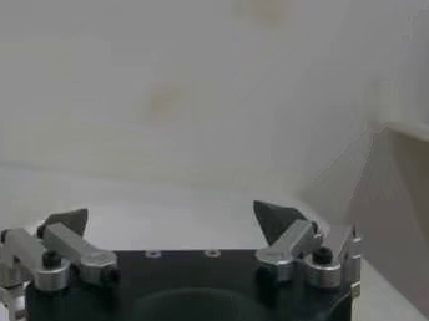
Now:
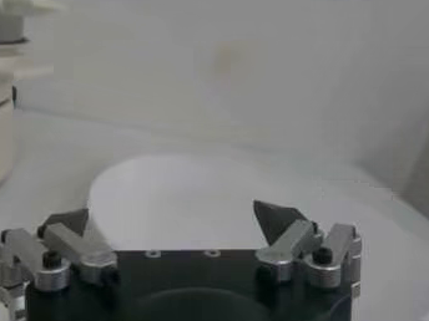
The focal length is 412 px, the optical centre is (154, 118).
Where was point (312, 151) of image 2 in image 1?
[253, 185]
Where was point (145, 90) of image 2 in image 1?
[84, 133]
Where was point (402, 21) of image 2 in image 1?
[328, 56]
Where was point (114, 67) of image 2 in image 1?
[51, 112]
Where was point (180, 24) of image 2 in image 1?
[114, 67]
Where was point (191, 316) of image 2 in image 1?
on the gripper
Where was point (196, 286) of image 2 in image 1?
on the gripper
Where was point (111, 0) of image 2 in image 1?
[45, 46]
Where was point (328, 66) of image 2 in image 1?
[262, 102]
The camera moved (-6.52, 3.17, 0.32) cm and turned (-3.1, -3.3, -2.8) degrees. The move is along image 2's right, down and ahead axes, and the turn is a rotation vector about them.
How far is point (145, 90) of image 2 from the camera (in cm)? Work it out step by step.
In image 1: (84, 133)
Lens distortion: small
Without the rotation = (84, 133) rotated by (3.1, 3.3, 2.8) degrees = (108, 108)
Parallax in x = 108 - 145 = -37 px
Pixels from centre = 108 - 154 = -46 px
Depth = (focal length * move right - pixels from centre * move ahead) / parallax = (412 * (-6.52) - (-46) * 0.32) / (-37) = (-2686.24 - (-14.72)) / (-37) = -2671.52 / (-37) = 72.2 cm
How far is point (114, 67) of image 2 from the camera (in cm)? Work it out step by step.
In image 1: (51, 112)
Lens distortion: small
Without the rotation = (51, 112) rotated by (3.1, 3.3, 2.8) degrees = (77, 85)
Parallax in x = 77 - 114 = -37 px
Pixels from centre = 77 - 154 = -77 px
Depth = (focal length * move right - pixels from centre * move ahead) / parallax = (412 * (-6.52) - (-77) * 0.32) / (-37) = (-2686.24 - (-24.64)) / (-37) = -2661.6 / (-37) = 71.9 cm
